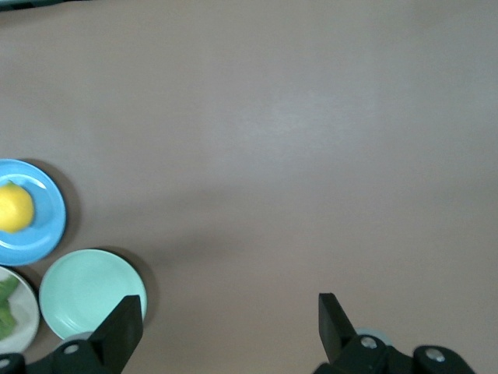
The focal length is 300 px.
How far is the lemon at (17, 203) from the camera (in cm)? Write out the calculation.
True size ≈ 8.3 cm
Edge pixels: (17, 185), (17, 231)
Apparent size = 231 − 185 = 46 px
Distance from the camera = focal length × true size / apparent size = 300 × 8.3 / 46 = 54.1 cm
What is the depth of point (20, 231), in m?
0.564
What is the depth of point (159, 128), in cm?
55.9
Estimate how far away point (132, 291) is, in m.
0.581
